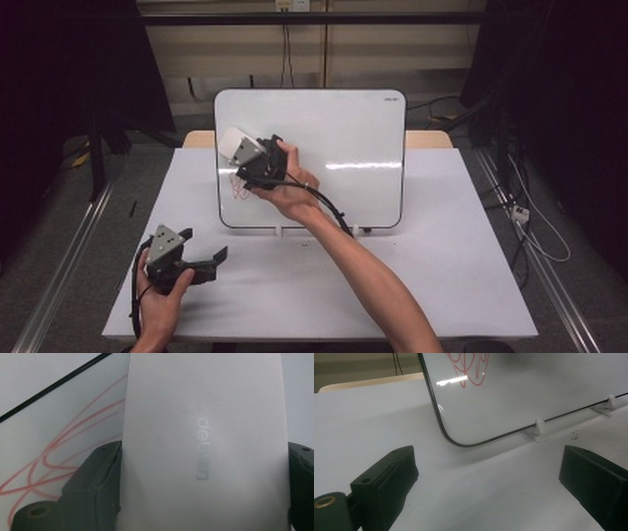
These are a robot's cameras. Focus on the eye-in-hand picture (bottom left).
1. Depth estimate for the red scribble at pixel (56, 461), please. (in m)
0.137
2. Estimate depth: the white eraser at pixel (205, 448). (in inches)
3.3
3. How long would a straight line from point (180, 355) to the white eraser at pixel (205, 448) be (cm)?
3.6
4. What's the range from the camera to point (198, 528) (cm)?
8.0
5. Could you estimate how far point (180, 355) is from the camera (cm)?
9.3
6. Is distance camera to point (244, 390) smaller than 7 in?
Yes.
